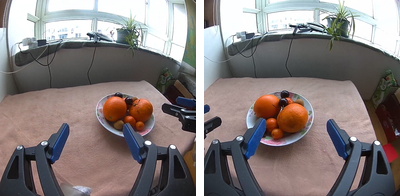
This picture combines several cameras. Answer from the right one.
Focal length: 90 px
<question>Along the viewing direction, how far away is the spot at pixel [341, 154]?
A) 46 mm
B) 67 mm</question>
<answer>B</answer>
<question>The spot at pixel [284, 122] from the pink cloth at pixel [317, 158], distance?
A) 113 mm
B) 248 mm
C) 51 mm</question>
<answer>A</answer>
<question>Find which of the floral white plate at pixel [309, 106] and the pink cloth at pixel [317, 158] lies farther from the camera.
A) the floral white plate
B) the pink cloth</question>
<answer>A</answer>
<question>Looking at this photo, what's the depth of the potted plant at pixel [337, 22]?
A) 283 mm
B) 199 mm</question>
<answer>A</answer>
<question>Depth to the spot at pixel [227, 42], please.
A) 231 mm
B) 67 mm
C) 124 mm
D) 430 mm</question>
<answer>D</answer>
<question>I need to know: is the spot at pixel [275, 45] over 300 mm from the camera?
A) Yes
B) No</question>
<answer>A</answer>
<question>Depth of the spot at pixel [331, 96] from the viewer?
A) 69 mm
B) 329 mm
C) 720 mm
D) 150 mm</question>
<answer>B</answer>
